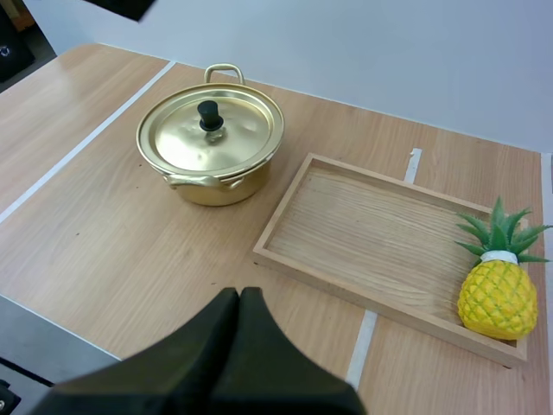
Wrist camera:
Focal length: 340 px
In three-dimensional space, how far apart are the green leafy crown at (498, 235) and point (251, 234)? Round it. Write numbers in words.

Ten inches.

Please tell me the depth of the green leafy crown at (498, 235) as seen from the camera. Round it. Write numbers in words.

Twelve inches.

Range to point (494, 56)? Round it. Write numbers in words.

Sixteen inches.

Is point (164, 306) or point (392, 66) the nearer one?

Point (164, 306).

